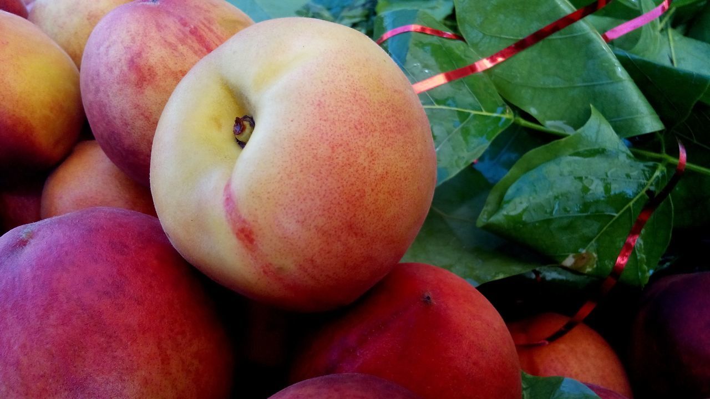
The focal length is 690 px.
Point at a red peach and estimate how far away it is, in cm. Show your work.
Location: (569, 353)
Endpoints: (508, 327), (628, 378)
Size in pixels = √((628 - 508)² + (378 - 327)²) = 130 px
Physical size ≈ 4.4 cm
Depth = focal length · physical size / size in pixels = 690 · 4.4 / 130 = 23.4 cm
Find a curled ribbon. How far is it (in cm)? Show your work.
Location: (622, 254)
Endpoints: (542, 345), (686, 154)
Size in pixels = √((686 - 542)² + (345 - 154)²) = 239 px
Physical size ≈ 8.3 cm
Depth = focal length · physical size / size in pixels = 690 · 8.3 / 239 = 24.0 cm
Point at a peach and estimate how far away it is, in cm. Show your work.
Location: (293, 165)
Endpoints: (275, 305), (312, 20)
Size in pixels = √((312 - 275)² + (305 - 20)²) = 287 px
Physical size ≈ 6.8 cm
Depth = focal length · physical size / size in pixels = 690 · 6.8 / 287 = 16.3 cm
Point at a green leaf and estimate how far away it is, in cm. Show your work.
Location: (581, 203)
Endpoints: (495, 186), (671, 221)
Size in pixels = √((671 - 495)² + (221 - 186)²) = 179 px
Physical size ≈ 6.2 cm
Depth = focal length · physical size / size in pixels = 690 · 6.2 / 179 = 23.9 cm
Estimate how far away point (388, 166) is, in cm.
16.2
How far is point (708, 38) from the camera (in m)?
0.297
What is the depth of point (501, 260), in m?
0.236
